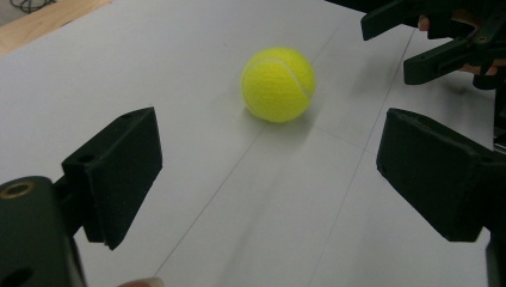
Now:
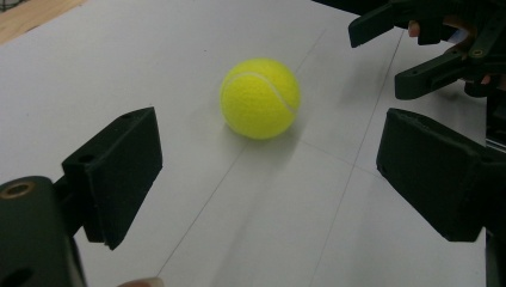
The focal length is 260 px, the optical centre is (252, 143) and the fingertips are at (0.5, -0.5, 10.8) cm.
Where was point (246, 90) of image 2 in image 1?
[266, 74]
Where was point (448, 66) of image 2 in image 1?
[454, 52]
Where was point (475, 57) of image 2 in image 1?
[480, 43]
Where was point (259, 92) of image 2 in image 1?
[278, 76]
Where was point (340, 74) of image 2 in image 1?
[352, 68]
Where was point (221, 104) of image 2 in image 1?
[242, 89]
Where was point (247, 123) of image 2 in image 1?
[266, 105]
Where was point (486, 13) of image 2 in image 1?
[491, 6]
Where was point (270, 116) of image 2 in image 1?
[287, 99]
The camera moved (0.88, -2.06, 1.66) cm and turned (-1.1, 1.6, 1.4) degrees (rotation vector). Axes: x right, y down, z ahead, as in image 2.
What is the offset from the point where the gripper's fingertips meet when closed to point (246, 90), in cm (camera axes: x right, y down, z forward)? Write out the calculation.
Match in image 1: (266, 74)
Lens distortion: small
Corrected for the turn = (266, 74) rotated by (1.1, -1.6, -1.4) degrees = (257, 68)
Shift in y = 68 − 90 = -22 px
Pixels from centre = 68 − 143 = -75 px
Depth = (focal length × move down − pixels from centre × move ahead) ÷ shift = (260 × (-2.06) − (-75) × 1.66) ÷ (-22) = (-535.6 − (-124.5)) ÷ (-22) = -411.1 ÷ (-22) = 18.7 cm
Right of the camera = (x − centre x) × depth ÷ focal length = (246 − 252) × 18.7 ÷ 260 = -0.4 cm
Down from the camera = (y − centre y) × depth ÷ focal length = (90 − 143) × 18.7 ÷ 260 = -3.8 cm
From the fingertips = (right, down, depth) − fingertips = (-0.4, -3.8, 18.7) − (0.5, -0.5, 10.8) = (-0.9, -3.3, 7.9) cm
Between the fingers? no
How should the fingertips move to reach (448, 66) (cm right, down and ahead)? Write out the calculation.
Match in image 1: (454, 52)
Lens distortion: small
Corrected for the turn = (454, 52) rotated by (1.1, -1.6, -1.4) degrees = (442, 44)
Shift in y = 44 − 66 = -22 px
Pixels from centre = 44 − 143 = -99 px
Depth = (focal length × move down − pixels from centre × move ahead) ÷ shift = (260 × (-2.06) − (-99) × 1.66) ÷ (-22) = (-535.6 − (-164.34)) ÷ (-22) = -371.26 ÷ (-22) = 16.9 cm
Right of the camera = (x − centre x) × depth ÷ focal length = (448 − 252) × 16.9 ÷ 260 = 12.7 cm
Down from the camera = (y − centre y) × depth ÷ focal length = (66 − 143) × 16.9 ÷ 260 = -5.0 cm
From the fingertips = (right, down, depth) − fingertips = (12.7, -5.0, 16.9) − (0.5, -0.5, 10.8) = (12.2, -4.5, 6.1) cm
Between the fingers? no
